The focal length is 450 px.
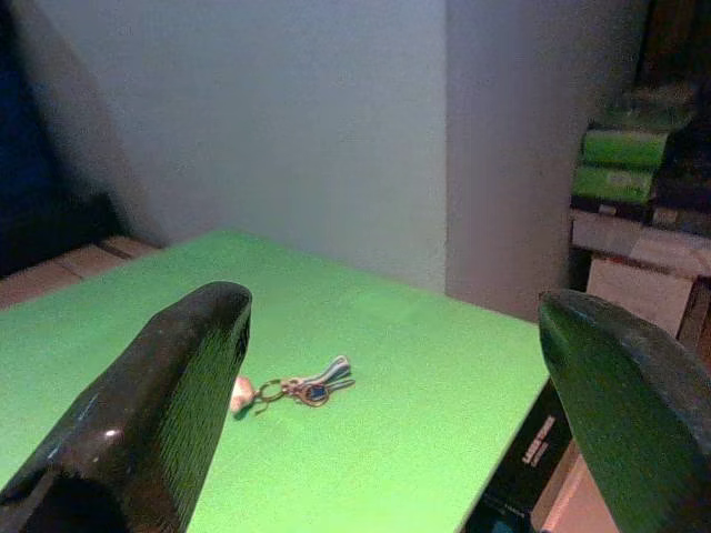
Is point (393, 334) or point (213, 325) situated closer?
point (213, 325)

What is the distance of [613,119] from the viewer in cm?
81.4

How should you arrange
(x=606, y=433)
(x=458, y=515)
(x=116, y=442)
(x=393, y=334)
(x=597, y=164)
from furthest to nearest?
(x=597, y=164) → (x=393, y=334) → (x=458, y=515) → (x=606, y=433) → (x=116, y=442)

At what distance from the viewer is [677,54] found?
3.010ft

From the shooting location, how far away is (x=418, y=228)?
0.544m

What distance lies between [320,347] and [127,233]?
75.5cm

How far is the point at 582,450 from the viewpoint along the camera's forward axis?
86mm

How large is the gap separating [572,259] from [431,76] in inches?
24.68

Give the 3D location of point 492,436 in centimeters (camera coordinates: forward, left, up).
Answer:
(37.9, -11.3, -13.9)

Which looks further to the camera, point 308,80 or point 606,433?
point 308,80

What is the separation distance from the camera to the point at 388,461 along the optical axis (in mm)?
363

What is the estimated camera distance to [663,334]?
0.074 m

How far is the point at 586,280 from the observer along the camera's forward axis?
94.3cm

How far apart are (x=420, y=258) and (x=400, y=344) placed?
4.77 inches

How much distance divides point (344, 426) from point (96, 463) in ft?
1.179

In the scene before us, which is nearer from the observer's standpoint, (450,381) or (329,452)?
(329,452)

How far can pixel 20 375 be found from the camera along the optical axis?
0.476m

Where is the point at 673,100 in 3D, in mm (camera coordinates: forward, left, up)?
(837, -591, 319)

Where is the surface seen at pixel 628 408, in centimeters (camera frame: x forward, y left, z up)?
(7.0, -4.2, -2.1)

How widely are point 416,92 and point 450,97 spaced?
0.037m

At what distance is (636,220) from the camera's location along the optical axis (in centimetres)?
77.7

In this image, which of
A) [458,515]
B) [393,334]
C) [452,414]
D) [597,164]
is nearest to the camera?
[458,515]

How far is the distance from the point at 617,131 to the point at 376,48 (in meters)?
0.520
